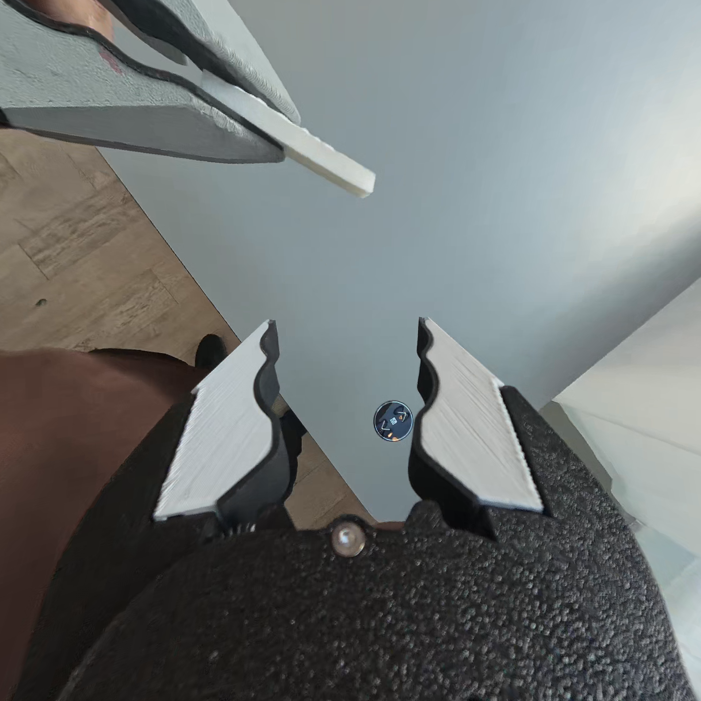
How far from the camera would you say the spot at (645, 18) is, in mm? ~290mm
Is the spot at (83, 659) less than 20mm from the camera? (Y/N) N
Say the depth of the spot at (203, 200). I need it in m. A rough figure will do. ~0.24m
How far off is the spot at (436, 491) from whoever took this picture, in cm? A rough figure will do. ~7cm
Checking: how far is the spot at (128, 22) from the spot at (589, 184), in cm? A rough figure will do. ~36cm
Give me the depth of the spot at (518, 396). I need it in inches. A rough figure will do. ~4in
